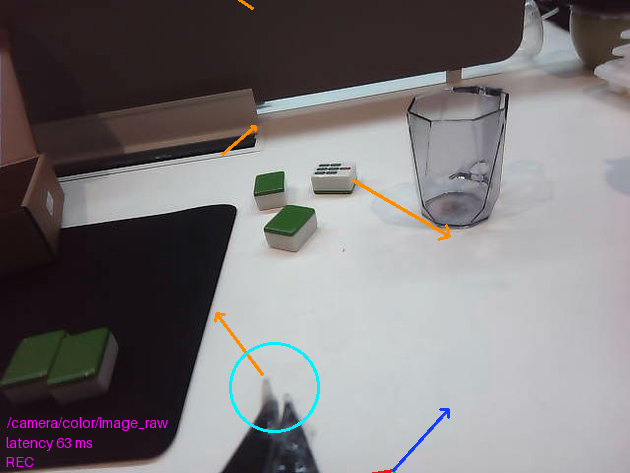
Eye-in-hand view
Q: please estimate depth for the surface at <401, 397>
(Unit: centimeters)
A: Approx. 26.7 centimeters
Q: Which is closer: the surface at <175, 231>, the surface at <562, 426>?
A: The surface at <562, 426>
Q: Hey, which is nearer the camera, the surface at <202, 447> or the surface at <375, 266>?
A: The surface at <202, 447>
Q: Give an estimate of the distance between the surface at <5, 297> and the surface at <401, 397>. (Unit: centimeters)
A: Approx. 36.8 centimeters
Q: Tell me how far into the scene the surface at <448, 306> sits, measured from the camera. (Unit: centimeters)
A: Approx. 32.0 centimeters
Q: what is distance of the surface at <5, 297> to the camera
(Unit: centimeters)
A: Approx. 41.1 centimeters
